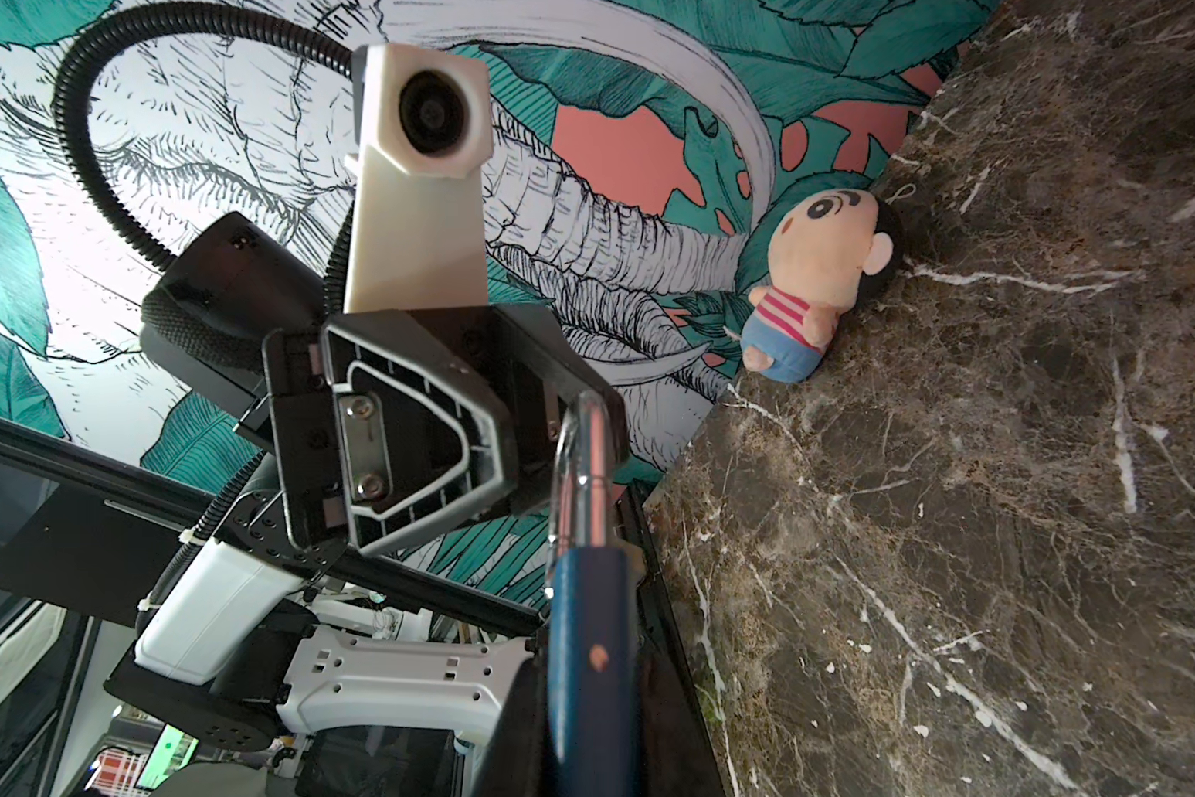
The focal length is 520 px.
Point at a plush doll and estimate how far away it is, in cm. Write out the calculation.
Location: (837, 240)
Edges: (768, 252), (850, 309)
Size in pixels = √((850 - 768)² + (309 - 252)²) = 100 px
True size ≈ 8.8 cm
Distance = focal length · true size / size in pixels = 520 · 8.8 / 100 = 45.8 cm
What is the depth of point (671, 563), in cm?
58.7
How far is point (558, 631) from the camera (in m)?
0.08
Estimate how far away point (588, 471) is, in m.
0.09
